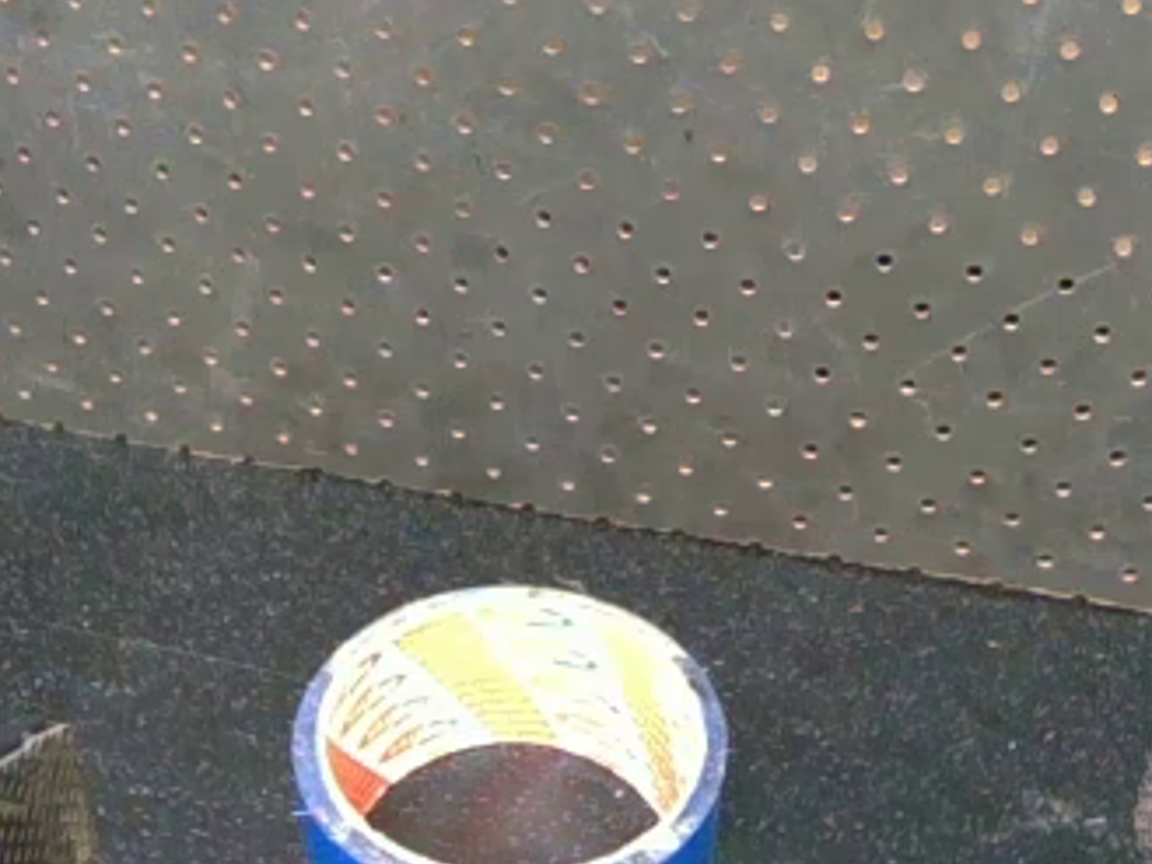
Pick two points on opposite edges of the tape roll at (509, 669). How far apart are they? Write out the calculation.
Actual size ≈ 8.4 cm
Edges: (299, 794), (716, 794)
Size in pixels = 716 − 299 = 417 px
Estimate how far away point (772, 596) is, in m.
0.362
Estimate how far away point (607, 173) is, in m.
0.343
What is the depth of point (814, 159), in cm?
32.6
